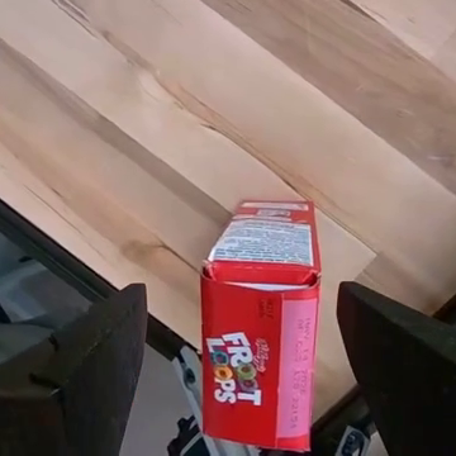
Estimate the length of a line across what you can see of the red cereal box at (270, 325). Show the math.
Real span ≈ 4.0 cm
Edge pixels: (202, 324), (317, 326)
Span in pixels = √((317 − 202)² + (326 − 324)²) = 115 px
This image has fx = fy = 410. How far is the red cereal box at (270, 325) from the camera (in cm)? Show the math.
Distance from the camera = focal length × real span / span in pixels = 410 × 4.0 / 115 = 14.3 cm
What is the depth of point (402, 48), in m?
0.217
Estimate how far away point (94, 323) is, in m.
0.078
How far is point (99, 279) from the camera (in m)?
0.296
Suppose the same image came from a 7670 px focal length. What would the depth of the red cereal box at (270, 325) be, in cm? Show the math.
Distance from the camera = focal length × real span / span in pixels = 7670 × 4.0 / 115 = 266.8 cm
